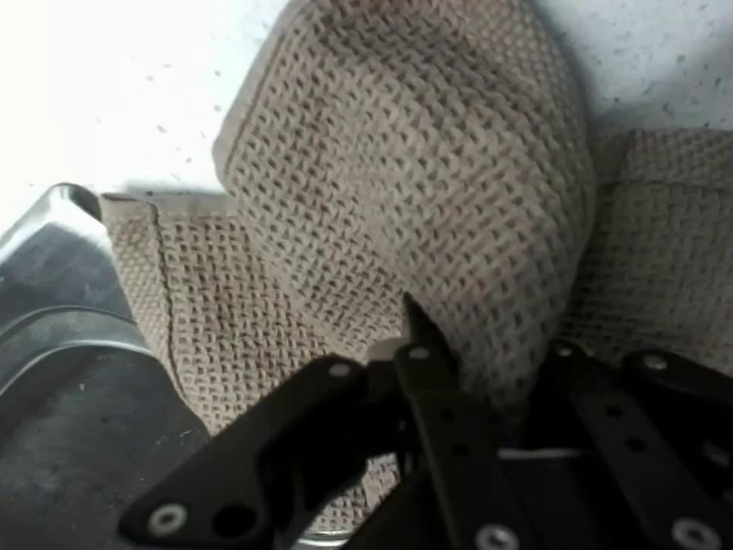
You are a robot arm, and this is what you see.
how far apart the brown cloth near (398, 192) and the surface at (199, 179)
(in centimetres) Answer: 7.8
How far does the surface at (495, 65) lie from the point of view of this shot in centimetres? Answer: 13.8
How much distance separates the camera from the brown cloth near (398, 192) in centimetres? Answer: 14.1
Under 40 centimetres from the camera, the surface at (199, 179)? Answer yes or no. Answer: Yes.
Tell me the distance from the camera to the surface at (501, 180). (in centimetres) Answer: 13.0
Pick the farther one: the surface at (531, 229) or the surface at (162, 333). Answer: surface at (162, 333)
